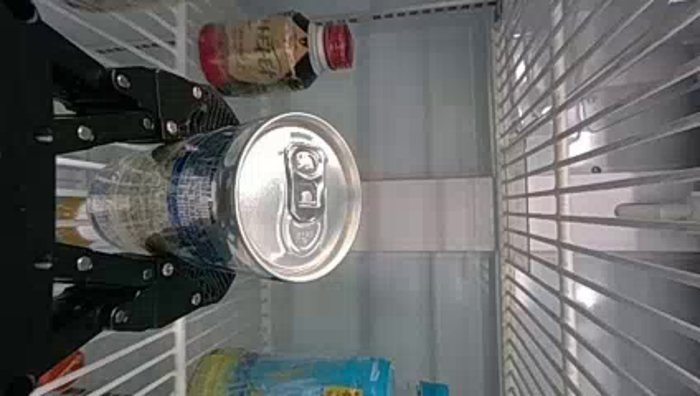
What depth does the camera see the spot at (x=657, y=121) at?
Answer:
38 centimetres or so.
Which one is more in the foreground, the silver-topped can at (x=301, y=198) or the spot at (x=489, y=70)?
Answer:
The silver-topped can at (x=301, y=198) is closer.
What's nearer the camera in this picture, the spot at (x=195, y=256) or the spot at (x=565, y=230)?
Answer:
That's the spot at (x=195, y=256).
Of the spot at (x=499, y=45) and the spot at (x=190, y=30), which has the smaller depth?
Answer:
The spot at (x=190, y=30) sits closer.
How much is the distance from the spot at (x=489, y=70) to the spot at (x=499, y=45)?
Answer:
approx 3 centimetres
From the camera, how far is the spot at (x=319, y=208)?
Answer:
The depth is 12 centimetres.
